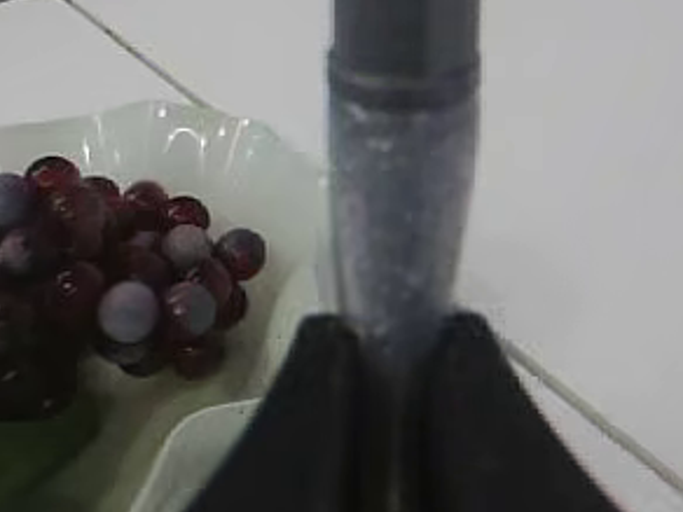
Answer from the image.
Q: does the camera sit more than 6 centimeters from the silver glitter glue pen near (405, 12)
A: yes
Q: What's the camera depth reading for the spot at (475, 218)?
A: 46.4 centimeters
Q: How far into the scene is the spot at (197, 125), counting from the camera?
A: 46.6 centimeters
